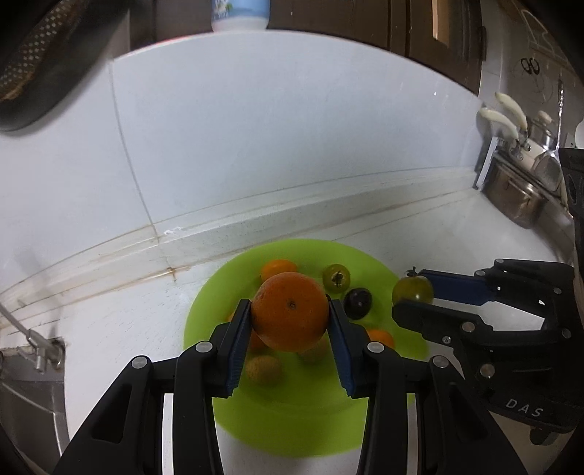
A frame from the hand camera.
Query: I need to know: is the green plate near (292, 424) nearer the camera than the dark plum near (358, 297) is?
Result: yes
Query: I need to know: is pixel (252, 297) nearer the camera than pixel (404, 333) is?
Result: no
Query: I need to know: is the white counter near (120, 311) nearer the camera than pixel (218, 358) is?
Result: no
